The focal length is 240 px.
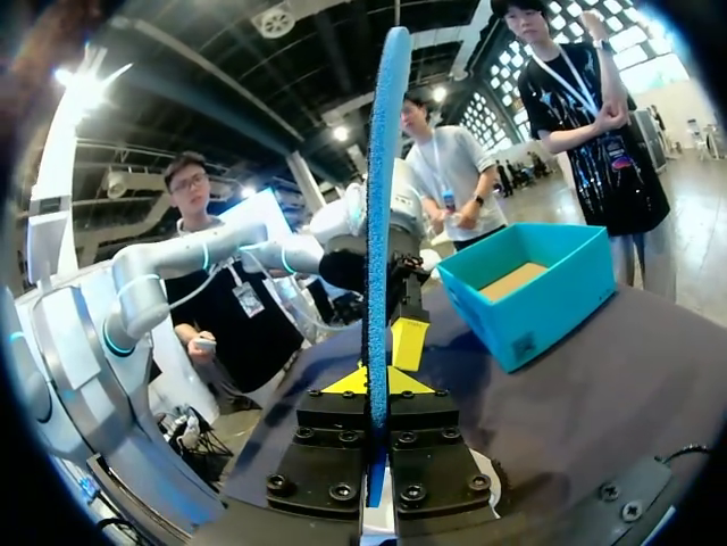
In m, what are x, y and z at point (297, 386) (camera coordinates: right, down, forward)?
(-0.261, 0.336, 0.671)

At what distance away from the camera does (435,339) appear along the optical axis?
569 millimetres

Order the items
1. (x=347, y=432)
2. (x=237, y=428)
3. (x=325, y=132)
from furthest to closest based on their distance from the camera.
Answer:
1. (x=325, y=132)
2. (x=237, y=428)
3. (x=347, y=432)

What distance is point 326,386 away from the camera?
0.60 m

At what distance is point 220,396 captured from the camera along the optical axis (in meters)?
2.32

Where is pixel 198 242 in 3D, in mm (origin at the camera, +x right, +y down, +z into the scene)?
(-521, -106, 537)

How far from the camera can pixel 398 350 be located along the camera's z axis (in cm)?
17.9

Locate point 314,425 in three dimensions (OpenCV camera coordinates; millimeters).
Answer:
(-23, 52, 71)

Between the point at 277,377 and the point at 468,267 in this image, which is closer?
the point at 468,267

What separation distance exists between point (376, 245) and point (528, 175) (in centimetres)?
764.4

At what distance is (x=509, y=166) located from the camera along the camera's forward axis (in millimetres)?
5834

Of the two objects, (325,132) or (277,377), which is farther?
(325,132)

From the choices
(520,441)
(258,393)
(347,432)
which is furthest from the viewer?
(258,393)

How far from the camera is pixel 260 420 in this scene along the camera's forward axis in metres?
0.54

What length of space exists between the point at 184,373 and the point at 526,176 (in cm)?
874.0

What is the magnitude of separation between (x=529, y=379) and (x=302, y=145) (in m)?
6.82

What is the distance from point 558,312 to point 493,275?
36.7 centimetres

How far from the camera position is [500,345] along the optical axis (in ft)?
1.10

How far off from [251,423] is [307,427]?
273.8 cm

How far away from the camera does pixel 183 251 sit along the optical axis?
0.50 metres

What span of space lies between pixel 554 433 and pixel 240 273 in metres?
1.02

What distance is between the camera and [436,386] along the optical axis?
41.2 centimetres

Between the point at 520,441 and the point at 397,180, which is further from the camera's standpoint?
the point at 397,180
